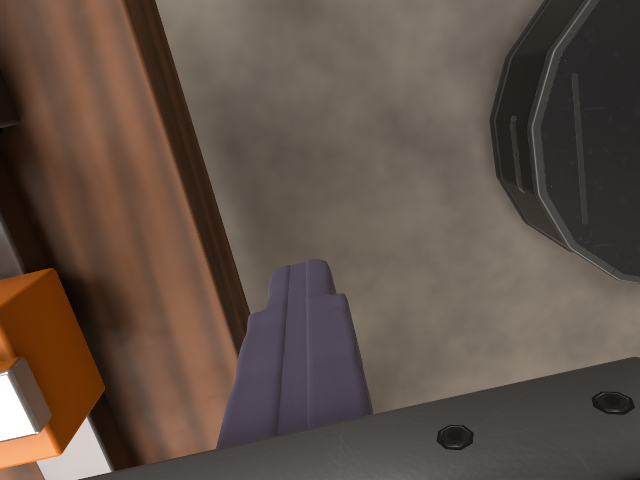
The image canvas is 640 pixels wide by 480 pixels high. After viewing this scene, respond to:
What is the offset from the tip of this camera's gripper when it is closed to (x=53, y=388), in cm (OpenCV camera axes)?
(-11.0, 4.5, 3.0)

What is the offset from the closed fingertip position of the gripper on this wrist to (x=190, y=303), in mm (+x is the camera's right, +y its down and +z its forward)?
(-65, 15, 84)

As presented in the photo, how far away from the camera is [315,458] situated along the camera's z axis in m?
0.067

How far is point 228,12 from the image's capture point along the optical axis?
3.134 feet

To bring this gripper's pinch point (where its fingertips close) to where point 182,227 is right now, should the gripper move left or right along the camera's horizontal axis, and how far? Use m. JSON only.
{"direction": "left", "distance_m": 0.066}

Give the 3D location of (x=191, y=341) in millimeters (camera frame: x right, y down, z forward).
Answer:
(-72, 57, 275)

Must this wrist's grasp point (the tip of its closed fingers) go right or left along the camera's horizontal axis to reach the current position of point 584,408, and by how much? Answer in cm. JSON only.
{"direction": "right", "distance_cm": 4.0}

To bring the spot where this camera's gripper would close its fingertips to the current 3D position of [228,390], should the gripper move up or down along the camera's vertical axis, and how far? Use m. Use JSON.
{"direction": "down", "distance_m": 0.067}

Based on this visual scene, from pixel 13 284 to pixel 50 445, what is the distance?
2.84 inches

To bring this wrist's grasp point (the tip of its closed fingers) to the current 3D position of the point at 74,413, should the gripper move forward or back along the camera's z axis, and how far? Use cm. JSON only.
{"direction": "forward", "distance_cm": 4.0}

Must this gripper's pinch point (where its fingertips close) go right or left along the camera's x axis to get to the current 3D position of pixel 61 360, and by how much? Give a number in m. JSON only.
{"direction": "left", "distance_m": 0.112}

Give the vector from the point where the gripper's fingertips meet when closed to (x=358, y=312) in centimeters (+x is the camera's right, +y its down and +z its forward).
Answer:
(9.5, 15.0, 96.9)

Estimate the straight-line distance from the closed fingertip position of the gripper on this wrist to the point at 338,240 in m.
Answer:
0.916

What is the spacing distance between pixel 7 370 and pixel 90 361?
0.064 metres

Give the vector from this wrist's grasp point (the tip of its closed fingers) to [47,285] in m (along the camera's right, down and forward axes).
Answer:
(-0.120, 0.001, 0.042)

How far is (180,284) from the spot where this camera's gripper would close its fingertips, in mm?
106

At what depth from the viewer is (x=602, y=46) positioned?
756mm

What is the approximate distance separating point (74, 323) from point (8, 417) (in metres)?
0.059

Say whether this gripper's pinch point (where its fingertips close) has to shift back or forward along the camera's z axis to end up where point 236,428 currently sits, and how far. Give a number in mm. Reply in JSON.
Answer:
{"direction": "back", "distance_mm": 90}

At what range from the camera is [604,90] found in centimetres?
77.6
